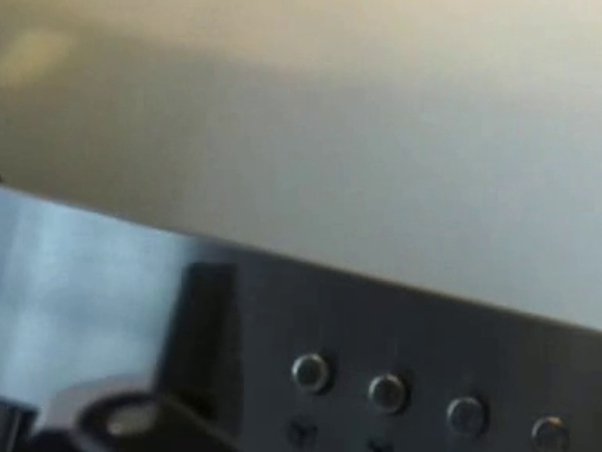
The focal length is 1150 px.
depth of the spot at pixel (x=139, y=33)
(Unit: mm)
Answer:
818 millimetres
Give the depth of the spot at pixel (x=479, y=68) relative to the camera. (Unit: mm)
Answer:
754 millimetres
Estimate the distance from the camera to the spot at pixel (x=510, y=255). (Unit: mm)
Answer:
728 millimetres
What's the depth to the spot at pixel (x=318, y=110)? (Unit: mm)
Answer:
777 millimetres
